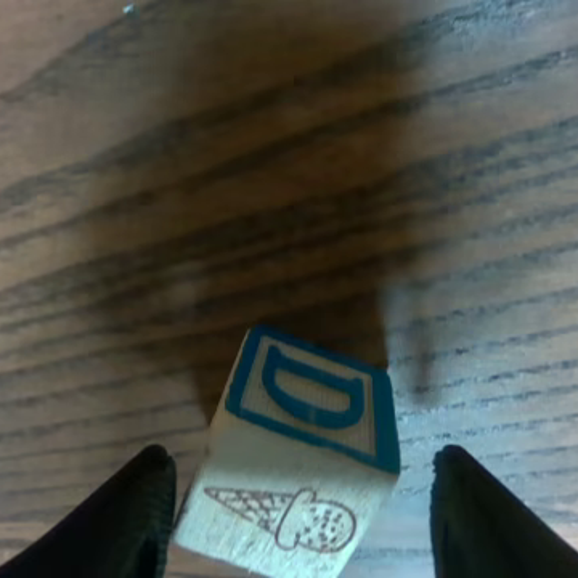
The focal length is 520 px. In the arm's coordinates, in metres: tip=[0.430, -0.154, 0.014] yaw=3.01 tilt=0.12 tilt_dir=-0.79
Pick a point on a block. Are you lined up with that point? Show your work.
Block: pixel (291, 487)
Where the gripper would land: (290, 474)
Gap right in the picture ≈ 0.002 m
Gap up in the picture ≈ 0.009 m (as if seen from straight overhead; perspective puts the point's pixel below the landing spot)
Picture right, in the arm's axes = (cos(yaw), sin(yaw)) = (cos(3.01), sin(3.01)) = (-0.991, 0.131)
Picture up, in the arm's axes = (-sin(yaw), cos(yaw)) = (-0.131, -0.991)
Move = gap right × picture right + gap up × picture up = 0.002 × (-0.991, 0.131) + 0.009 × (-0.131, -0.991) = (-0.003, -0.009) m
Goal = tip + move = (0.430, -0.154) + (-0.003, -0.009) = (0.427, -0.163) m
Distance to move = √((-0.003)² + (-0.009)²) = 0.009 m
Lined up (within 0.02 m)? 0.009 < 0.02, so yes
